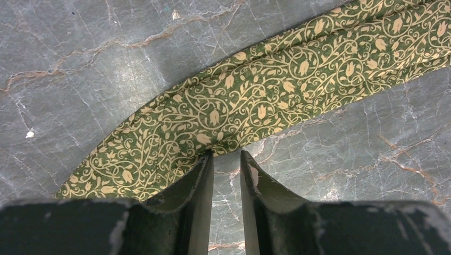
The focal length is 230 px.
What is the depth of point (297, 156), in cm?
16.3
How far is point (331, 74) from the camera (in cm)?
14.1
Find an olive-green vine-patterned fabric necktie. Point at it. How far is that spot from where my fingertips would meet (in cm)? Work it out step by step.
Where the fingertips would meet: at (226, 157), depth ≈ 14.9 cm
Olive-green vine-patterned fabric necktie: at (367, 47), depth ≈ 13.9 cm
Ahead = object depth − fingertip depth = 13.9 − 14.9 = -1.0 cm
Right of the fingertips ≈ 8.6 cm
Down from the fingertips ≈ -6.8 cm
Total distance = √(ahead² + right² + down²) = √((-1.0)² + 8.6² + (-6.8)²) = 11.0 cm
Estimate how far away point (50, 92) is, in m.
0.124
